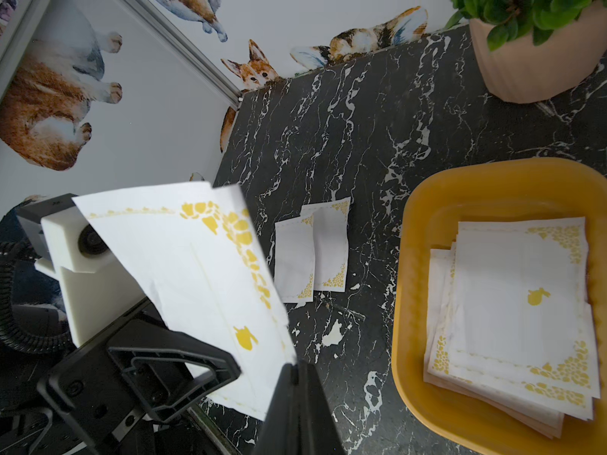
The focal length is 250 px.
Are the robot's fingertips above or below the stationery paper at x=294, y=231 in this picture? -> The robot's fingertips appear below the stationery paper at x=294, y=231 in the picture.
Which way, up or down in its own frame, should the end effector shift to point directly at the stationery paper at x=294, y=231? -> For pointing at the stationery paper at x=294, y=231, the required vertical shift in the end effector's frame is down.
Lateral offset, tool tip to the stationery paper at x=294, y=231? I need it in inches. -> The horizontal offset in the image from the tool tip to the stationery paper at x=294, y=231 is 0.6 in left.
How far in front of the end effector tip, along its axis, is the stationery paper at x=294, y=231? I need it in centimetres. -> The gripper's remaining advance to be level with the stationery paper at x=294, y=231 is 35.3 cm.
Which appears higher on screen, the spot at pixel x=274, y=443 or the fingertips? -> In the camera image, the fingertips appear higher than the spot at pixel x=274, y=443.
